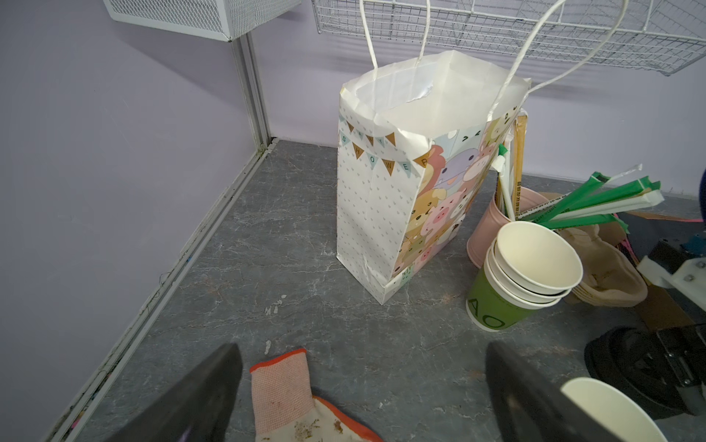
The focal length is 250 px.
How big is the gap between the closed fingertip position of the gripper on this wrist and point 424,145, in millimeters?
150

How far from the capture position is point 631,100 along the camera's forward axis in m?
0.53

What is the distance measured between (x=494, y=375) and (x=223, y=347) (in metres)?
0.10

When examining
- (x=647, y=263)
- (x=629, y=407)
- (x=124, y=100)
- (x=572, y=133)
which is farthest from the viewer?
(x=572, y=133)

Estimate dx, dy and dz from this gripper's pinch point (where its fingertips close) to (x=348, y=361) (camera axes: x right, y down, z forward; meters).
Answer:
(-0.010, 0.128, 0.234)

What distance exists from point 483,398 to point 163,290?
20.14 inches

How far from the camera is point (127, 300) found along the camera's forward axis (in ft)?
1.25

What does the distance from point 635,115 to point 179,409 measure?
2.804 ft

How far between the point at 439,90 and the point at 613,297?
1.197ft

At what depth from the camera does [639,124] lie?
553mm

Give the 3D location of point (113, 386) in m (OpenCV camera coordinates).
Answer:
(-0.294, 0.190, 0.299)

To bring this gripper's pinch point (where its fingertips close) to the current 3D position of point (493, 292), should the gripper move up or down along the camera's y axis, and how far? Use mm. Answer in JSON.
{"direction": "down", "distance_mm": 35}

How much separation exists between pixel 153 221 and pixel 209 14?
1.020 ft

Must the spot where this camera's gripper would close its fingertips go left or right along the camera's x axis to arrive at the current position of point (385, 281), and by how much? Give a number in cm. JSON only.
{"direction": "right", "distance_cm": 4.0}

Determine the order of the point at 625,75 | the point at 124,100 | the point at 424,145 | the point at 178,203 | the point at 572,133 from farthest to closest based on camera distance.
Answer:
1. the point at 572,133
2. the point at 625,75
3. the point at 178,203
4. the point at 124,100
5. the point at 424,145

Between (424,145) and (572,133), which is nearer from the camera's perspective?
(424,145)

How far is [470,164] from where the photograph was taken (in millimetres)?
245

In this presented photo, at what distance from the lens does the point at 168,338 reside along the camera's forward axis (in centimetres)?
33.7

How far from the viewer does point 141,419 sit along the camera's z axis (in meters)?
0.06

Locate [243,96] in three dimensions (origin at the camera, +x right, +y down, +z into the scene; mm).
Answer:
(-273, -274, 597)

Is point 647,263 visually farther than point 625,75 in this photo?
No

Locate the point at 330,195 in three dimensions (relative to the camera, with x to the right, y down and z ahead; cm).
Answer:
(-5.6, -4.5, 53.9)

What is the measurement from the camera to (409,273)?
0.38 metres

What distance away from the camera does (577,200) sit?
28.6cm

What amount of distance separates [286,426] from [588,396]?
302 millimetres

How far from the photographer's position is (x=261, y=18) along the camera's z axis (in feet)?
1.10

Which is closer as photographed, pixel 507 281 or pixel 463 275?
pixel 507 281
